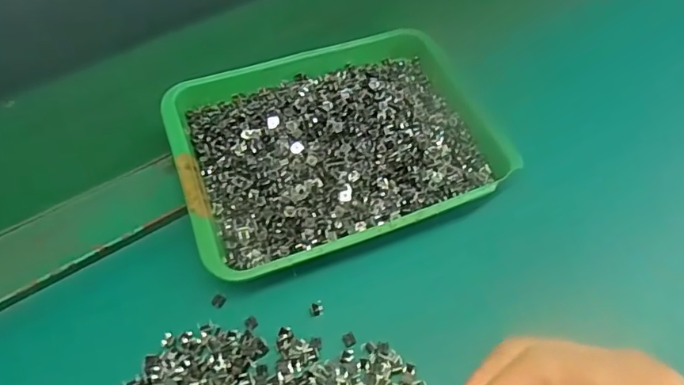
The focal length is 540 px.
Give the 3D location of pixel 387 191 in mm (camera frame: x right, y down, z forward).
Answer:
(30, -1, 353)

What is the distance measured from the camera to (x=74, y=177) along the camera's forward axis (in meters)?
0.460

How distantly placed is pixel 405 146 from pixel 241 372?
0.589ft

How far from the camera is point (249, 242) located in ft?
1.099

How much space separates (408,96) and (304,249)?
0.147 meters

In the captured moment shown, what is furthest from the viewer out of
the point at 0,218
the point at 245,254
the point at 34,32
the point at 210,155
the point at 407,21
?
the point at 407,21

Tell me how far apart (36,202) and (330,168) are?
250mm

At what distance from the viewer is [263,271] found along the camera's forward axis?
1.022ft

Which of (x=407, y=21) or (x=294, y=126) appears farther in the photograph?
(x=407, y=21)

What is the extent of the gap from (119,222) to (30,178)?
11.7 cm

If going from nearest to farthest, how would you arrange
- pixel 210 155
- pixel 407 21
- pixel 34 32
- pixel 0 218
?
pixel 210 155 < pixel 0 218 < pixel 34 32 < pixel 407 21

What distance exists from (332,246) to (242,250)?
56 mm

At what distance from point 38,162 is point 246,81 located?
192 millimetres

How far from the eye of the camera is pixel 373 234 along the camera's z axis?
33.1 cm

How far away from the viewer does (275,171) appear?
0.350m

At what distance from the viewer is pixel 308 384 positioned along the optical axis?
288 millimetres

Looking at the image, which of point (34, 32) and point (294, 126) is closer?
point (294, 126)

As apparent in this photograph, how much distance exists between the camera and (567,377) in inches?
7.25

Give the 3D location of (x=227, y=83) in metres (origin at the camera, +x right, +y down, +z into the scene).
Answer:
(-0.086, -0.082, 0.404)

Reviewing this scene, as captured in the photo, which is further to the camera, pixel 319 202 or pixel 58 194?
pixel 58 194

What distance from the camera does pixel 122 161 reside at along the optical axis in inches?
19.60

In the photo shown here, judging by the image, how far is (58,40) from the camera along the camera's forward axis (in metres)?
0.490

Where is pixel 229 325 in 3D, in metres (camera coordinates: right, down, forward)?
(-0.066, 0.078, 0.313)
